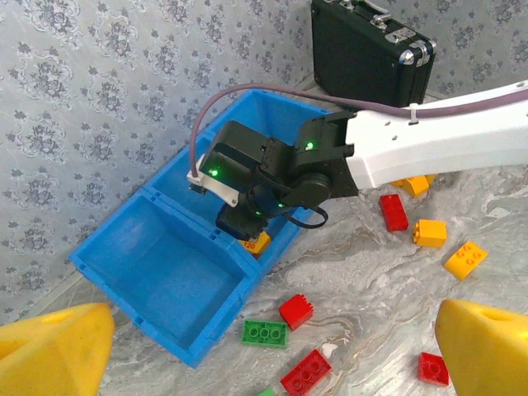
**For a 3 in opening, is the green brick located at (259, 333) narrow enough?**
yes

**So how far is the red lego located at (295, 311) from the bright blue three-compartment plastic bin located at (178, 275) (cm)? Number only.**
21.7

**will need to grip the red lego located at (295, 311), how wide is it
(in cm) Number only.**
4.2

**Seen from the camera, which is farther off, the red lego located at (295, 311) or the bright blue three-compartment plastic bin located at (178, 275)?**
bright blue three-compartment plastic bin

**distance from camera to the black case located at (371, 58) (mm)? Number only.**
548

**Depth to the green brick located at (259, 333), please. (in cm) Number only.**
46.6

